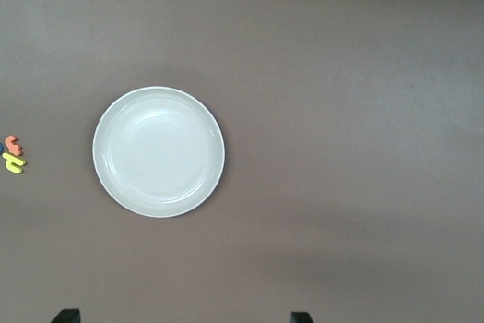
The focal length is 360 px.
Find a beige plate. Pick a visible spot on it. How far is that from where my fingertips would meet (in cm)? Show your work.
Where the fingertips would meet: pixel (189, 319), depth: about 16.4 cm
Beige plate: pixel (158, 150), depth: about 55.7 cm
Ahead = object depth - fingertip depth = 55.7 - 16.4 = 39.3 cm
Right of the fingertips: about -7.4 cm
Down from the fingertips: about -12.0 cm
Total distance = sqrt(ahead^2 + right^2 + down^2) = sqrt(39.3^2 + (-7.4)^2 + (-12.0)^2) = 41.8 cm
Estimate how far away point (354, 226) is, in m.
0.589
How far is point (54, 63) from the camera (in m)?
0.535
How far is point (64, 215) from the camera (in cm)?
58.4
